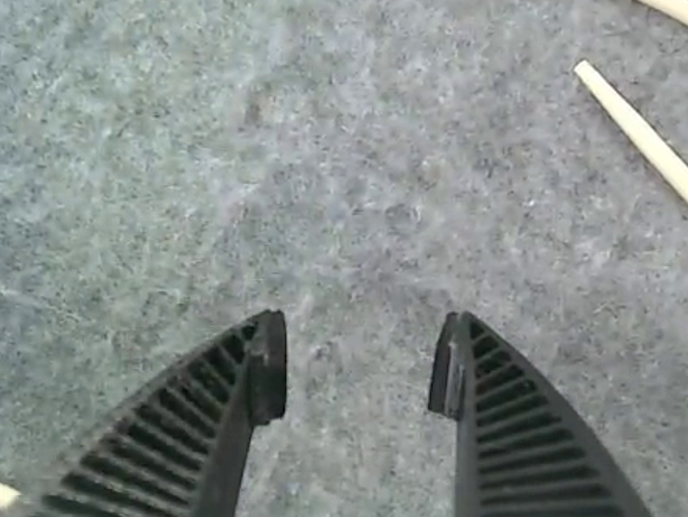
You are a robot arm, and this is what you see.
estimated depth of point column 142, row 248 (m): 0.194
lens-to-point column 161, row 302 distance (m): 0.191
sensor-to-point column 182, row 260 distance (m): 0.192
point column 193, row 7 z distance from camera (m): 0.204
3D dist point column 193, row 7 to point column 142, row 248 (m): 0.073
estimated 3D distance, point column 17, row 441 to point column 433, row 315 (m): 0.115
